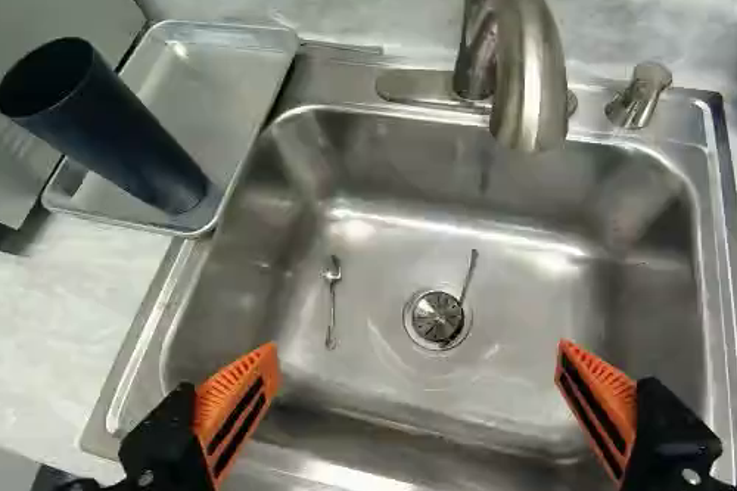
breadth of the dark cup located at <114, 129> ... 3 inches
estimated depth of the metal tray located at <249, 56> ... 20 inches
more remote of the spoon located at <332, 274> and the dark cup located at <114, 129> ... the spoon
